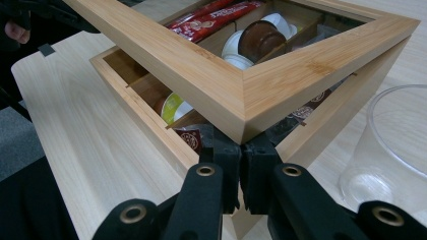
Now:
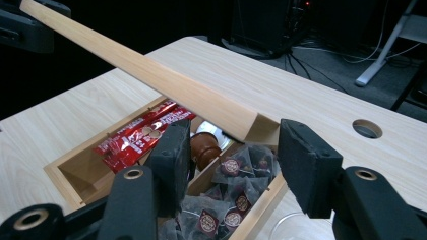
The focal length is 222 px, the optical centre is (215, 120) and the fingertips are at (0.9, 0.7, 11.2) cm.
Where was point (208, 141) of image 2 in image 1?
[268, 28]
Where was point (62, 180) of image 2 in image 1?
[107, 68]
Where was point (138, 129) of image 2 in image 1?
[186, 23]
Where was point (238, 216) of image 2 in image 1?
[309, 108]
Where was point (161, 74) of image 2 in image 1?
out of view
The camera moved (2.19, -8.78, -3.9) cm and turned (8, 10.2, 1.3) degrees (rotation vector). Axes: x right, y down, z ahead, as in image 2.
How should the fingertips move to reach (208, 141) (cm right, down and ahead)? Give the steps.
Match in image 1: (268, 28)
Lens distortion: small
With the camera's turn undone = (268, 28) rotated by (-8, -10.2, -1.3) degrees = (224, 64)
Shift in y = 64 - 141 = -77 px
Pixels from centre = 64 - 120 = -56 px
Depth = (focal length * move down - pixels from centre * move ahead) / shift = (222 * (-8.78) - (-56) * (-3.9)) / (-77) = (-1949.16 - 218.4) / (-77) = -2167.56 / (-77) = 28.2 cm
Right of the camera = (x - centre x) * depth / focal length = (208 - 215) * 28.2 / 222 = -0.9 cm
Down from the camera = (y - centre y) * depth / focal length = (141 - 120) * 28.2 / 222 = 2.7 cm
From the fingertips = (right, down, depth) - fingertips = (-0.9, 2.7, 28.2) - (0.9, 0.7, 11.2) = (-1.8, 2.0, 17.0) cm
Between the fingers? no
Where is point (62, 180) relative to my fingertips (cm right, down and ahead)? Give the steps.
Match in image 1: (107, 68)
Lens distortion: small
With the camera's turn undone = (107, 68) rotated by (-8, -10.2, -1.3) degrees = (55, 99)
Shift in y = 99 - 180 = -81 px
Pixels from centre = 99 - 120 = -21 px
Depth = (focal length * move down - pixels from centre * move ahead) / shift = (222 * (-8.78) - (-21) * (-3.9)) / (-81) = (-1949.16 - 81.9) / (-81) = -2031.06 / (-81) = 25.1 cm
Right of the camera: about -17.5 cm
Down from the camera: about 6.8 cm
From the fingertips = (right, down, depth) - fingertips = (-17.5, 6.8, 25.1) - (0.9, 0.7, 11.2) = (-18.4, 6.1, 13.9) cm
Between the fingers? no
